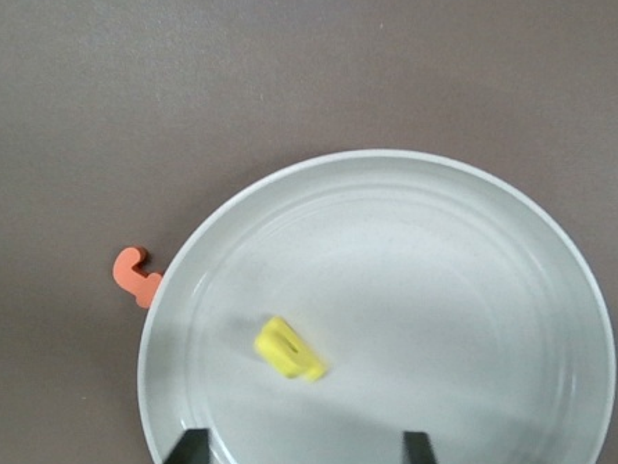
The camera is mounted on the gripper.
the point at x=312, y=225 distance to camera (m):
0.230
the point at x=439, y=331 observed depth (m):
0.236
the point at x=419, y=179 z distance from camera (m):
0.218
Euclidean distance the point at x=304, y=119 to the point at x=312, y=225 (m):
0.045
the point at x=304, y=119 distance from lens (m):
0.232
